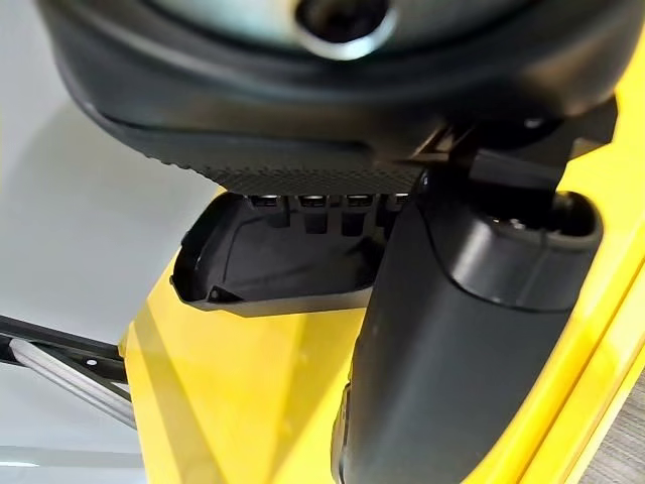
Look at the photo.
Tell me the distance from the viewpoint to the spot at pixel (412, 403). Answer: The scene depth at the spot at pixel (412, 403) is 6.6 centimeters.
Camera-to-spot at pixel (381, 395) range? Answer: The estimated depth of the spot at pixel (381, 395) from the camera is 6.9 centimeters.
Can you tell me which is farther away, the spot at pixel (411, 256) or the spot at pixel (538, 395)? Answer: For the spot at pixel (411, 256) versus the spot at pixel (538, 395), the deeper object is the spot at pixel (538, 395).
